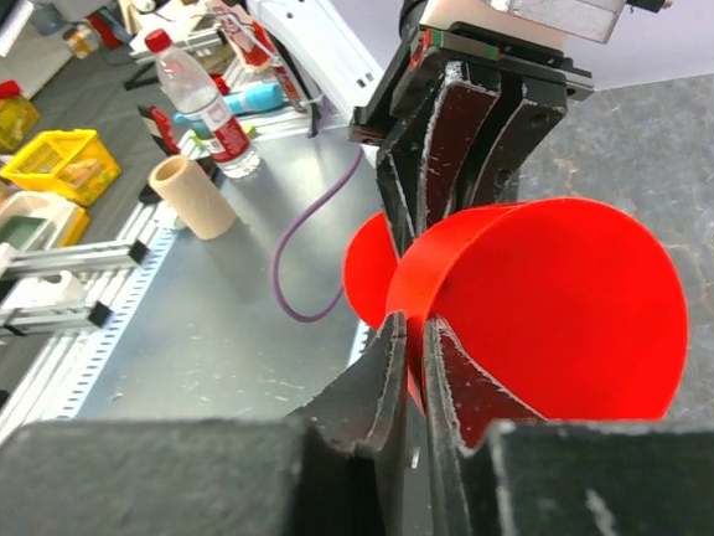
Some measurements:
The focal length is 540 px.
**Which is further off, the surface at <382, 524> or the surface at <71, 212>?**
surface at <71, 212>

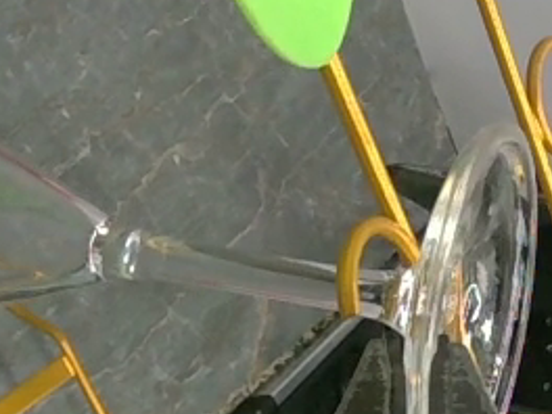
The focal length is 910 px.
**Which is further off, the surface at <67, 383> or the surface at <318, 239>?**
surface at <318, 239>

